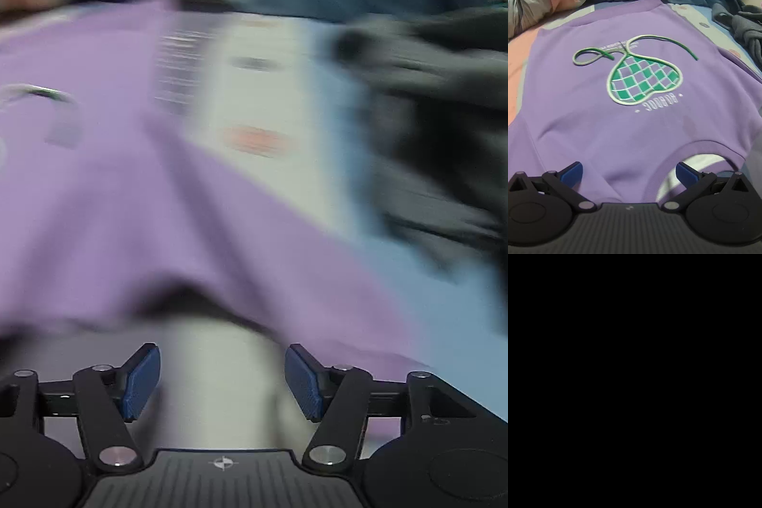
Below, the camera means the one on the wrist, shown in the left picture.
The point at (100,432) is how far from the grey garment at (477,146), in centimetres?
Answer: 31.9 cm
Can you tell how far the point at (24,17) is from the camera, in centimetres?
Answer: 46.9 cm
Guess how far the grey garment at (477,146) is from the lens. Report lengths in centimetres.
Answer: 25.0 cm
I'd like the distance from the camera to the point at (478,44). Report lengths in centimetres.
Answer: 23.3 cm
